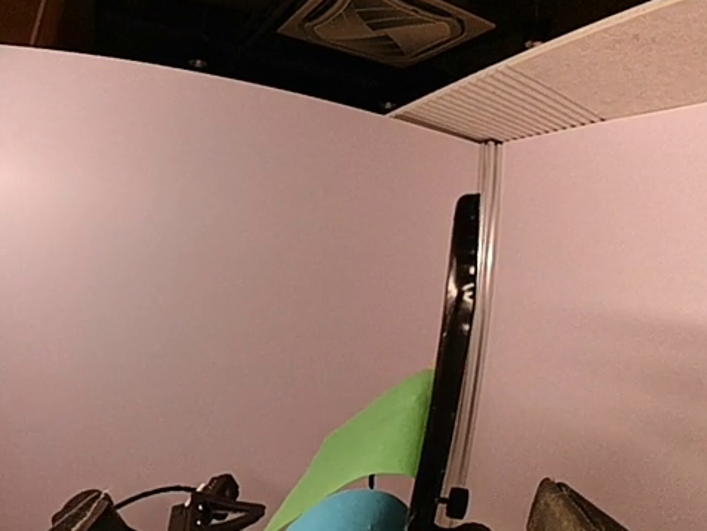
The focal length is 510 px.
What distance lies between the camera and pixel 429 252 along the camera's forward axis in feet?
2.821

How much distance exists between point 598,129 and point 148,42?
3.081 meters

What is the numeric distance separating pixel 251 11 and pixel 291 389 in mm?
2979

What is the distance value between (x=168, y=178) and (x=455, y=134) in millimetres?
518

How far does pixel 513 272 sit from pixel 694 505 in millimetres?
488

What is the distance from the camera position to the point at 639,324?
62.8 cm

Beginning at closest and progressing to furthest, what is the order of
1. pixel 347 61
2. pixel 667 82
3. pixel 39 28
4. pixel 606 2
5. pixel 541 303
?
1. pixel 667 82
2. pixel 541 303
3. pixel 39 28
4. pixel 606 2
5. pixel 347 61

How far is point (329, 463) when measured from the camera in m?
0.449

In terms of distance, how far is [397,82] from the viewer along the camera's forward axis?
3.501 meters

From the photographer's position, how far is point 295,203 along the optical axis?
0.739 metres

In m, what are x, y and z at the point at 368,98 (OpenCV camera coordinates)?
(0.118, -1.230, 3.595)

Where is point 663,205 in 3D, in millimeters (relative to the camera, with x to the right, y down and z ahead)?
(429, -82, 606)

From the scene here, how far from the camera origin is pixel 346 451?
0.447 metres

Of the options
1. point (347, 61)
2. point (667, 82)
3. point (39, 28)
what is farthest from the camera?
point (347, 61)

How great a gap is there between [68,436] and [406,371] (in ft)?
1.791

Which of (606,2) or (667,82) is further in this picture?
(606,2)

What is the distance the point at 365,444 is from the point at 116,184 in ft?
1.511

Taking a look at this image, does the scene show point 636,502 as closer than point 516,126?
Yes

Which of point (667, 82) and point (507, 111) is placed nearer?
point (667, 82)

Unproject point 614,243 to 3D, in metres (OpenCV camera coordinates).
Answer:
(0.385, -0.031, 0.677)

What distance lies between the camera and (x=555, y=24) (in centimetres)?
247.9

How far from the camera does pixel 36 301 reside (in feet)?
1.848

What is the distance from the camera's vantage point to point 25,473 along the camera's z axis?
1.802ft
